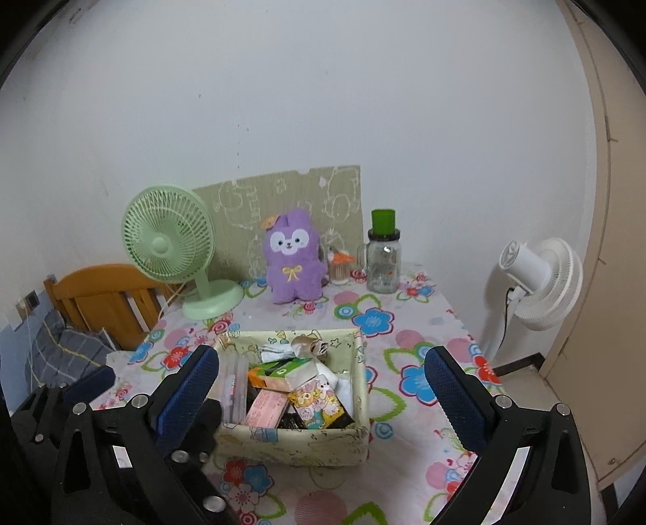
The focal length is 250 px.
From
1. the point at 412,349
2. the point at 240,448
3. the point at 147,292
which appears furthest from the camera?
the point at 147,292

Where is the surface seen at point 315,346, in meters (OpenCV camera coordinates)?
(-0.007, 0.089, 0.309)

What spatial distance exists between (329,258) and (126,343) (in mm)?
918

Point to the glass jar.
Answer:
(384, 258)

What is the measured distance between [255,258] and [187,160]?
0.34 metres

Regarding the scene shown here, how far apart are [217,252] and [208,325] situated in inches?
9.20

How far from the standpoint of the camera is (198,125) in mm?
494

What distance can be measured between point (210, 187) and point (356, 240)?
0.41 meters

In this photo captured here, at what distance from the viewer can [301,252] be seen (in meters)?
0.55

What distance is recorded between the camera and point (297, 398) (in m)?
0.24

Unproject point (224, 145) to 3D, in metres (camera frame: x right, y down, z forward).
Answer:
(-0.243, -0.327, 0.528)

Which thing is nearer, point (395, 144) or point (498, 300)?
point (395, 144)

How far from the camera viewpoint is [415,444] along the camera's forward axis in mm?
239

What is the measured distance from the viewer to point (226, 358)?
31.6 cm

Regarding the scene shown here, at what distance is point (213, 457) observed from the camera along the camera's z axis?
240mm

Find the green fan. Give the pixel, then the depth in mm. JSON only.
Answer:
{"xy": [169, 250], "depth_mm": 412}

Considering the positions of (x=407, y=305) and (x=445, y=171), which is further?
(x=445, y=171)

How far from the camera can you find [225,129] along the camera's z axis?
0.51 m

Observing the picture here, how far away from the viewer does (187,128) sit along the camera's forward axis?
494 mm

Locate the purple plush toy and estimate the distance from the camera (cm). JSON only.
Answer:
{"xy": [292, 256], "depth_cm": 54.4}
